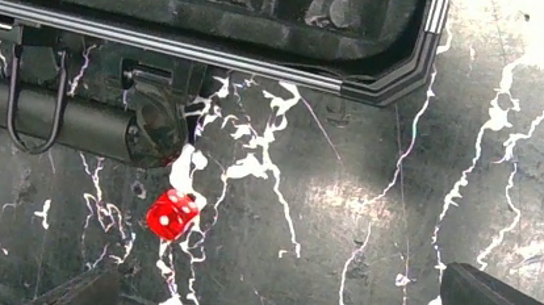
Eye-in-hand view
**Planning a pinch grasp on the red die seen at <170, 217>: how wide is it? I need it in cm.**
1.9 cm

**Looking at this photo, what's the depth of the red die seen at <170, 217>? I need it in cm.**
25.9 cm

